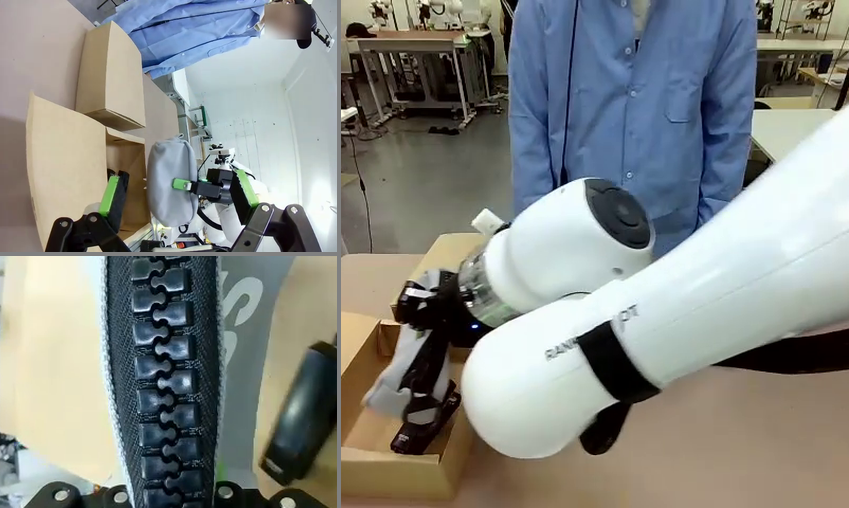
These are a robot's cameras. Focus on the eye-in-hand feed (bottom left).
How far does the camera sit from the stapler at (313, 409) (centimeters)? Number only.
24.5
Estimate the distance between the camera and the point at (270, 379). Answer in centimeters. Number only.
31.7
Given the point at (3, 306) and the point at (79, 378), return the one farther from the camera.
point at (3, 306)
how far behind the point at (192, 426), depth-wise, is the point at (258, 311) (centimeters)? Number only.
4.3
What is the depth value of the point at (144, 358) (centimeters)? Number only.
8.3
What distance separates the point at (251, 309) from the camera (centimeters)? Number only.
12.5
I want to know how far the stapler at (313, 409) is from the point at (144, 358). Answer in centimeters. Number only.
19.2
